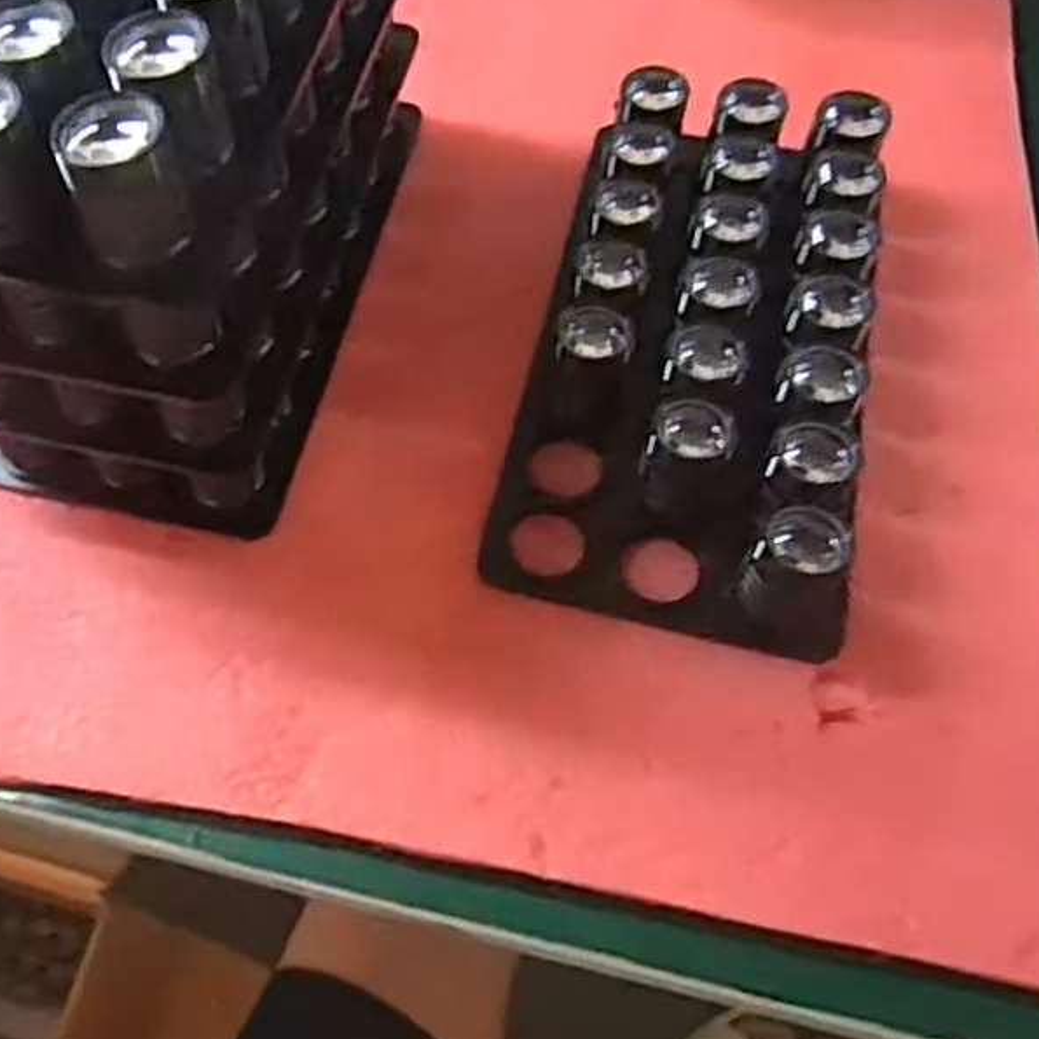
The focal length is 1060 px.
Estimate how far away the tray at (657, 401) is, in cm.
32.2
